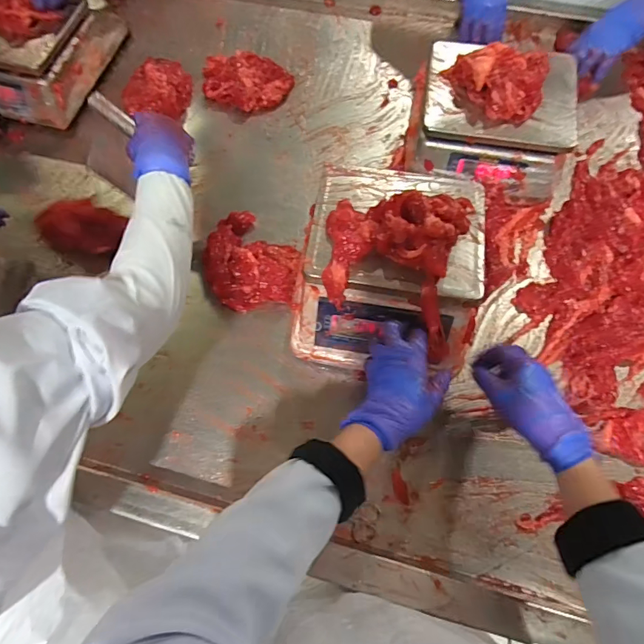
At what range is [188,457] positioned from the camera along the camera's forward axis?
1.820 feet

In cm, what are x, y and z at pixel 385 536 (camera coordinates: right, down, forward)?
(7.7, 26.0, 52.1)

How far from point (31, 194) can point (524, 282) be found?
836mm

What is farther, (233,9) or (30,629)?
(233,9)

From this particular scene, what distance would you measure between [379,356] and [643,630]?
31.1 cm

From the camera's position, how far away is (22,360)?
30.4cm

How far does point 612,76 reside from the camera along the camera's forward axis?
806mm

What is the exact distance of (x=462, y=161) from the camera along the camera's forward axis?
0.67 metres

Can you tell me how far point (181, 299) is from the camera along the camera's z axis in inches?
17.84

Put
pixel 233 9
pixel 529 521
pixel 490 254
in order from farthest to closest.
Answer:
pixel 233 9
pixel 490 254
pixel 529 521

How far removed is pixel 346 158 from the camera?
0.76m

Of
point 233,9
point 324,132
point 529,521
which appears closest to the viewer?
point 529,521

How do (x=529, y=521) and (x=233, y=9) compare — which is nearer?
(x=529, y=521)

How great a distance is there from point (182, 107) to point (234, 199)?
221mm

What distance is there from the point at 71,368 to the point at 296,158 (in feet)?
1.84

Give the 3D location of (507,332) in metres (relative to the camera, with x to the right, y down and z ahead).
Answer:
(0.272, 0.015, 0.629)

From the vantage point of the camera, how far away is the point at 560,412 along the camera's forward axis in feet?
1.39

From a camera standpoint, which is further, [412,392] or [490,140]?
[490,140]

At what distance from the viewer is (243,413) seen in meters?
0.57

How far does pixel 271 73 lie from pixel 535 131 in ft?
1.55

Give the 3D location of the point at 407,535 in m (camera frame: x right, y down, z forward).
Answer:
(0.104, 0.259, 0.523)

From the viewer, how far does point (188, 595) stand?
30.1 centimetres

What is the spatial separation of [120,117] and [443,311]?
0.50 metres
